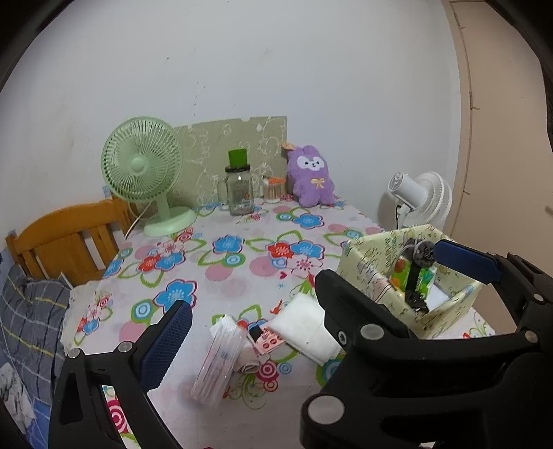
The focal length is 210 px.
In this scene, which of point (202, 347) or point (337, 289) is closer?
point (337, 289)

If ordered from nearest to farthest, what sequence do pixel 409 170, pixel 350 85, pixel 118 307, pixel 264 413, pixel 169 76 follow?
pixel 264 413 → pixel 118 307 → pixel 169 76 → pixel 350 85 → pixel 409 170

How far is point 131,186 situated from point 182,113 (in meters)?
0.313

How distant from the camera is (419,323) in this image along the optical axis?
0.157 meters

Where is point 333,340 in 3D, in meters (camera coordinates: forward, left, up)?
(0.233, -0.066, -0.120)

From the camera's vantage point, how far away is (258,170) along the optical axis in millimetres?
712

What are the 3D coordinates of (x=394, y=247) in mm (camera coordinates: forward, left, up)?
(309, -187, -9)

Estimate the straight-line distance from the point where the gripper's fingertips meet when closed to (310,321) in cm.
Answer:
14.5

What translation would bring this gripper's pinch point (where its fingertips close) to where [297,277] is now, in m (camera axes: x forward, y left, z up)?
(0.246, -0.034, -0.029)

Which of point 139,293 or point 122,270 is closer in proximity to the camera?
point 139,293

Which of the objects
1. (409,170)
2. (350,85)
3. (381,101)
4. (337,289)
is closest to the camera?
(337,289)

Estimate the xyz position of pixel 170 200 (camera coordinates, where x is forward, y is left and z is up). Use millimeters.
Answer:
(673, 383, 144)

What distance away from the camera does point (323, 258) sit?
1.382ft

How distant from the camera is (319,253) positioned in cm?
43.5

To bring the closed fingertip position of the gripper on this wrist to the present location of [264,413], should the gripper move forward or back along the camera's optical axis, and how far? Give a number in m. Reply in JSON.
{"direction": "forward", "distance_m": 0.045}

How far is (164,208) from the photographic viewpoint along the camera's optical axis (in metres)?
0.561

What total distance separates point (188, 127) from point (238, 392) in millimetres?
705

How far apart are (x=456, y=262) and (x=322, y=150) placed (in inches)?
28.12

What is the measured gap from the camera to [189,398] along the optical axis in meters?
0.185

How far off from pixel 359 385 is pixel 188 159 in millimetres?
734

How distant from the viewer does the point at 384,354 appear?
0.148 feet

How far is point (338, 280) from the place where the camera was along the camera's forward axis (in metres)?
0.087

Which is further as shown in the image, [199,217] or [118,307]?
[199,217]

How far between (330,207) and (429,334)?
536mm

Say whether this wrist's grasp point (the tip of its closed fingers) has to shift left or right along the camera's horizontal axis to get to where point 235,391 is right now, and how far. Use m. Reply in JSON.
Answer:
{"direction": "left", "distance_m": 0.050}

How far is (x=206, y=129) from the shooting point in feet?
1.947

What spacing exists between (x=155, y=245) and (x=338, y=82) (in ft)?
2.688
